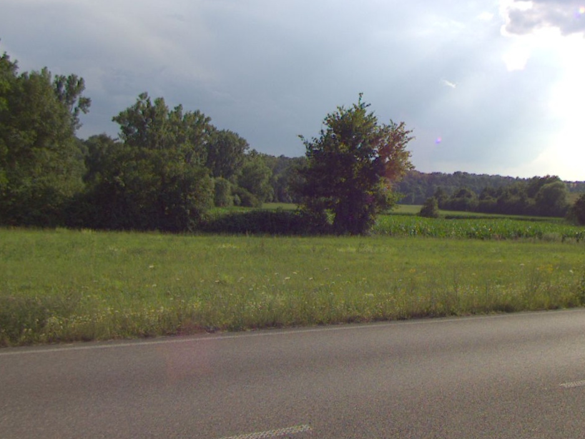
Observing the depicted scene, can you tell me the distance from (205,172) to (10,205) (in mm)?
11543

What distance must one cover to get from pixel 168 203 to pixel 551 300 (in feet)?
101

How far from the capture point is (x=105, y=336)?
25.8 ft

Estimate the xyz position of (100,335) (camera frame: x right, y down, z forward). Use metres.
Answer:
(-2.42, 1.41, 7.92)

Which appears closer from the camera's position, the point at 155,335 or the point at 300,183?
the point at 155,335

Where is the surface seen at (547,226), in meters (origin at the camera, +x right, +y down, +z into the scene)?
(22.13, 0.59, 52.04)

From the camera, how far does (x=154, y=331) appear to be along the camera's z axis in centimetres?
820

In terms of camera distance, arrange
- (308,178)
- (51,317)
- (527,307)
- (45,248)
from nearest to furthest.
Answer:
(51,317) < (527,307) < (45,248) < (308,178)

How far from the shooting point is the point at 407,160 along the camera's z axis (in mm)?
41967

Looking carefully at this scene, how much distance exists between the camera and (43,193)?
37.6 m

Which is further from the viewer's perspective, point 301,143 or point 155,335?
point 301,143

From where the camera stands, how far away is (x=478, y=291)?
12.0m

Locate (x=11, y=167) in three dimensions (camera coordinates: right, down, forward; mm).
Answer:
(-16855, -2977, 38164)

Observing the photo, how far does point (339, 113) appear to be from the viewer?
146 feet

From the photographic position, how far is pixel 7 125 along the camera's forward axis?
42.7 m

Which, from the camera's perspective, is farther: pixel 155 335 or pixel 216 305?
pixel 216 305

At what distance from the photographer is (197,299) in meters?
9.06

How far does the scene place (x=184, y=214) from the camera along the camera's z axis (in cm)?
3900

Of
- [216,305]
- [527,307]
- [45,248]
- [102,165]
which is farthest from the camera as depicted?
[102,165]

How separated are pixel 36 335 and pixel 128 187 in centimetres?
3164

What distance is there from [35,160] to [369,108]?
75.7 feet

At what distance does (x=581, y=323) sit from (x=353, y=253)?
35.5 feet

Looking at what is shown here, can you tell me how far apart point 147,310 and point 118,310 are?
47 centimetres
